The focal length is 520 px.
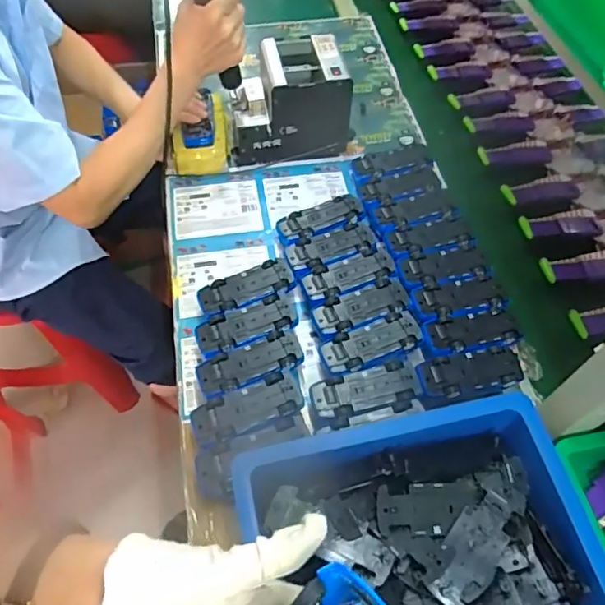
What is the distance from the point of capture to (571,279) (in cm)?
74.4

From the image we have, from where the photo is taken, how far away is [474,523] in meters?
0.51

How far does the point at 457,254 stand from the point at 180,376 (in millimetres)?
415

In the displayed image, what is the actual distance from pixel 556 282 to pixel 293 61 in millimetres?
532

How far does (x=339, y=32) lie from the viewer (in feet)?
3.65

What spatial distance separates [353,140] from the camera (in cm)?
91.6

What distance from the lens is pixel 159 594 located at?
26.1 centimetres

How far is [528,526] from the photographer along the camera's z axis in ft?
1.67

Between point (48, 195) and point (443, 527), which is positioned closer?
point (443, 527)

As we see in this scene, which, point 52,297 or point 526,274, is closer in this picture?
point 526,274

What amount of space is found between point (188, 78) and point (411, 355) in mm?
482

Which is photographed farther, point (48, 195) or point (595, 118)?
point (595, 118)

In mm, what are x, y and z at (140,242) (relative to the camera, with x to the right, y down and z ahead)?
(-444, -165, 1429)

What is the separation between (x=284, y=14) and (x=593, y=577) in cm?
124.7

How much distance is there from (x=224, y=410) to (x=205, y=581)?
348 millimetres

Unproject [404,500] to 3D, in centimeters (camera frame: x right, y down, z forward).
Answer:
(10.0, 19.3, 51.1)

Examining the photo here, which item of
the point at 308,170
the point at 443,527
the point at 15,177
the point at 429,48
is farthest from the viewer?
the point at 429,48

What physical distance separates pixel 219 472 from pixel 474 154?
0.66 metres

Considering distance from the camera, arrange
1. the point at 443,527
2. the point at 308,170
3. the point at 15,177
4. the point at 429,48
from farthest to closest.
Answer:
the point at 429,48, the point at 308,170, the point at 15,177, the point at 443,527

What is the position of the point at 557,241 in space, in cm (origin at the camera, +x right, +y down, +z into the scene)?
(38.1, -9.1, 77.9)

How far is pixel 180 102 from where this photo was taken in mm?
758

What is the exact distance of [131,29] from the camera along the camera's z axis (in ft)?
5.04

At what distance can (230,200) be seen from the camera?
0.84 metres
